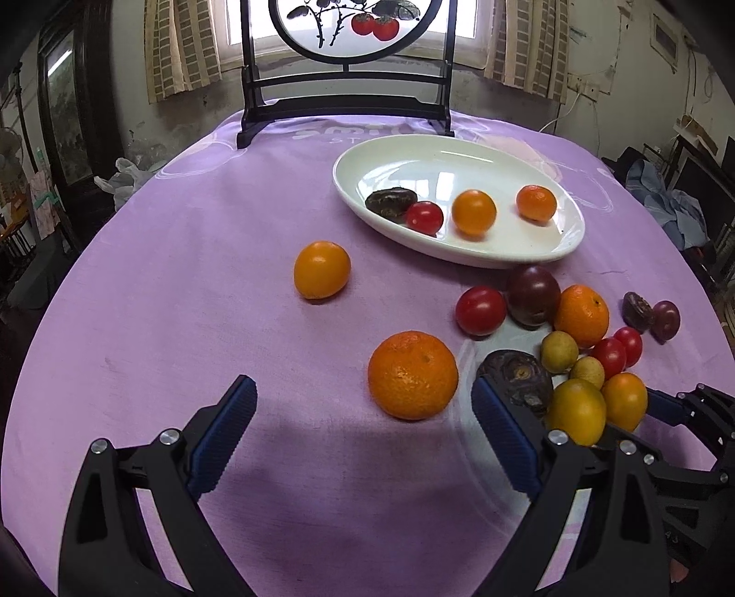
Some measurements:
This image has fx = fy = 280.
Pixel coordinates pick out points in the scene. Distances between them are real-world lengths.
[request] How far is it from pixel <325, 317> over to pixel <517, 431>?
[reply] 5.1 inches.
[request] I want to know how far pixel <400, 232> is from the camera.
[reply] 7.0 inches.
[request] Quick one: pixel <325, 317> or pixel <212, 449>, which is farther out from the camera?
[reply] Pixel <325, 317>.
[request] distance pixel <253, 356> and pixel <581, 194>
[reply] 18.4 inches.
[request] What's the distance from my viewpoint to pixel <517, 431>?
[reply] 2.9 inches.
